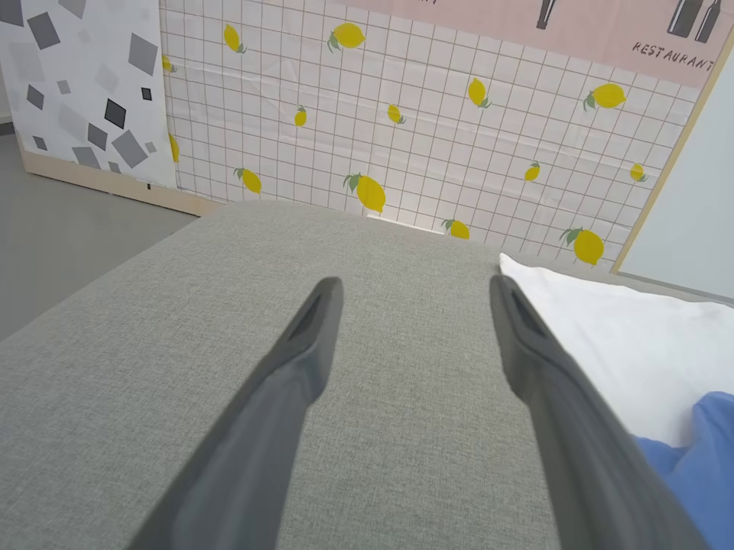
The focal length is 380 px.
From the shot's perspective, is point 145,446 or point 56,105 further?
point 56,105

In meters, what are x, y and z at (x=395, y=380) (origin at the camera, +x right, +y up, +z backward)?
(0.020, -0.071, -0.254)

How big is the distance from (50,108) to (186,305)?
3.981 feet

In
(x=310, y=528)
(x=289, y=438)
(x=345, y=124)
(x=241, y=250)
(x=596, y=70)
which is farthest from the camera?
(x=345, y=124)

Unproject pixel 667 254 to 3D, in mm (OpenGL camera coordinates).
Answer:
(910, 61, -1027)

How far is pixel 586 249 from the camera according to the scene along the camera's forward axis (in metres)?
0.916

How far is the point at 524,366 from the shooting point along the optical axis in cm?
7.7

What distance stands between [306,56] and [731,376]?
3.081 ft

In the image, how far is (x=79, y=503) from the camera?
188 mm

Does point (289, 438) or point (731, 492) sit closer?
point (289, 438)

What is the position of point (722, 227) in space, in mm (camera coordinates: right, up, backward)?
(1020, 136, -947)

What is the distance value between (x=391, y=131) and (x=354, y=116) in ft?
0.320

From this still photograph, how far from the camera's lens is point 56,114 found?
1107mm

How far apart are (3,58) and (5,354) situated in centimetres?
127.8

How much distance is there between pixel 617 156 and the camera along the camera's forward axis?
31.13 inches

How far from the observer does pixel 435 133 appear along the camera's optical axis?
86.7 cm

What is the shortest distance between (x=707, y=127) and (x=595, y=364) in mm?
988

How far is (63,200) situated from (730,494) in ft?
5.099

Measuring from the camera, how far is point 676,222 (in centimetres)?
97.3

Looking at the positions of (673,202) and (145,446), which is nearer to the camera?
(145,446)

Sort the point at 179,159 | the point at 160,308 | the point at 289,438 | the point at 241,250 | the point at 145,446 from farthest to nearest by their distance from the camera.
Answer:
1. the point at 179,159
2. the point at 241,250
3. the point at 160,308
4. the point at 145,446
5. the point at 289,438

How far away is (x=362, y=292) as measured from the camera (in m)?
0.332

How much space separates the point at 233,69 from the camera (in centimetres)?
91.0
